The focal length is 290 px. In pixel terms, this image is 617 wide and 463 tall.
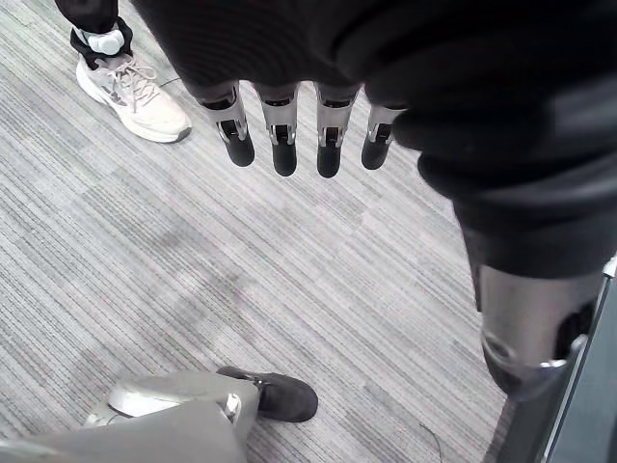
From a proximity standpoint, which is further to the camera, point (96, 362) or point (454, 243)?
point (454, 243)

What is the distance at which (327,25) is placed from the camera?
61 mm

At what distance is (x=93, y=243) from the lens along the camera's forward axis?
1.812 feet

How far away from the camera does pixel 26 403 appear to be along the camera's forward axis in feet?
1.445

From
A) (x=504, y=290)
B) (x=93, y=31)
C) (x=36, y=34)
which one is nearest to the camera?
(x=504, y=290)

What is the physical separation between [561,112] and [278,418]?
0.553 meters

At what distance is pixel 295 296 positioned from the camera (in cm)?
59.3

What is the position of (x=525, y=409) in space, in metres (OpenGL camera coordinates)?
(0.407, -0.330, -0.570)

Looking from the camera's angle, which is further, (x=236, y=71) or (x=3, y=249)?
(x=3, y=249)

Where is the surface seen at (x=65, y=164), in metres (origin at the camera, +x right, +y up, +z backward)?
(-0.515, 0.154, -0.598)

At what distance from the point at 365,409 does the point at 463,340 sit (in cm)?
26.1

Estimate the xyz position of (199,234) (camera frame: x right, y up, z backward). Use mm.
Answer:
(-242, 11, -600)

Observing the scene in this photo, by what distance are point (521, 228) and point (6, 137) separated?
0.887 meters

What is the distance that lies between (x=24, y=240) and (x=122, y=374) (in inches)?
12.18

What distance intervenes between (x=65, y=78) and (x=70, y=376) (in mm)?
652

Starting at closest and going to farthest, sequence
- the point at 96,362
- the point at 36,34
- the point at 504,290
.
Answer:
the point at 504,290 → the point at 96,362 → the point at 36,34

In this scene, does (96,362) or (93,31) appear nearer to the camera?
(96,362)

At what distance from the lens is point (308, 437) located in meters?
0.506

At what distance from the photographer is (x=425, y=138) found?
6.5 cm

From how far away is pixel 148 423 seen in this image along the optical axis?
0.185 m

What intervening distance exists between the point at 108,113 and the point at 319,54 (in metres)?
0.794

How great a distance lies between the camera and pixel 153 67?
73.5 centimetres

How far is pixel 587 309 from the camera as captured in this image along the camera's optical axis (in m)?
0.069
